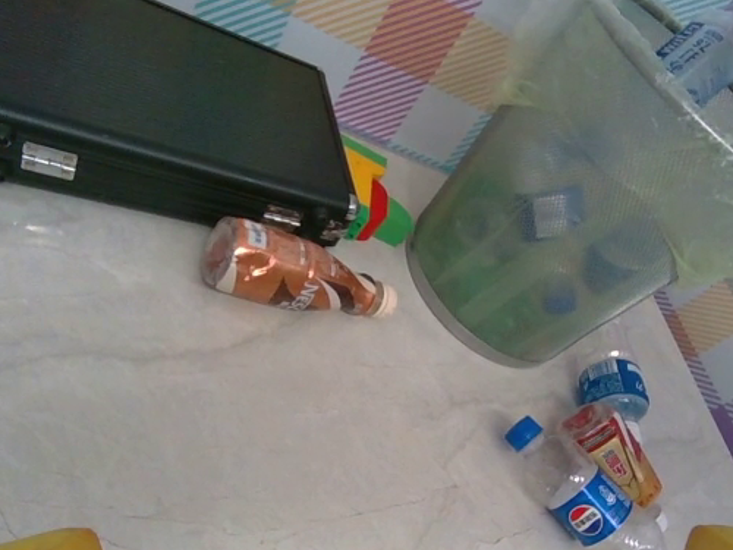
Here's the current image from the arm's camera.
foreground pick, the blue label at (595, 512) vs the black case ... the black case
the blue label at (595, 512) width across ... 5.6 cm
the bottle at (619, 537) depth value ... 47.7 cm
